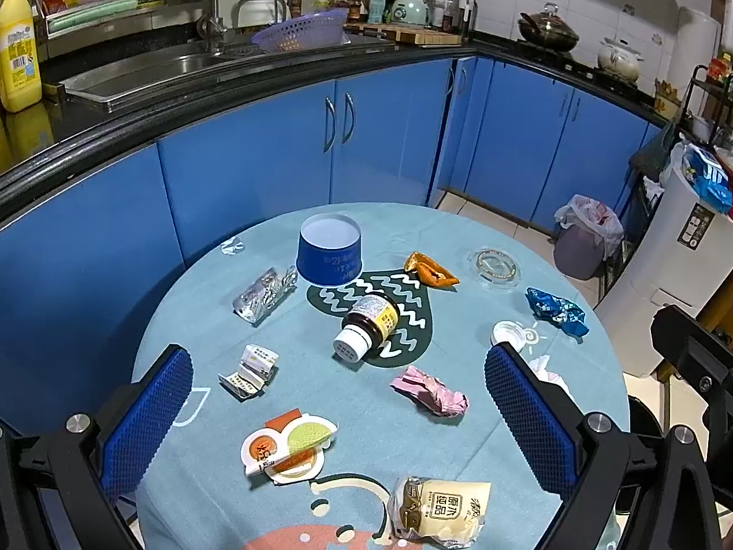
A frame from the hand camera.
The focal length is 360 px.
Operator: Dragging the mouse pointer from the blue foil wrapper at 562,312 to the blue paper cup at 331,238 in this image, which way would it move, right or left?
Options: left | right
Robot: left
Operator: If the goal is to get the blue foil wrapper at 562,312 nearer the photo's vertical midline, should I tap its left or right side?
Options: left | right
Robot: right
Operator: If this photo were mirrored side-to-side, on which side of centre would the light blue cloth at 202,512 be: right or left?
Options: right | left
Robot: right
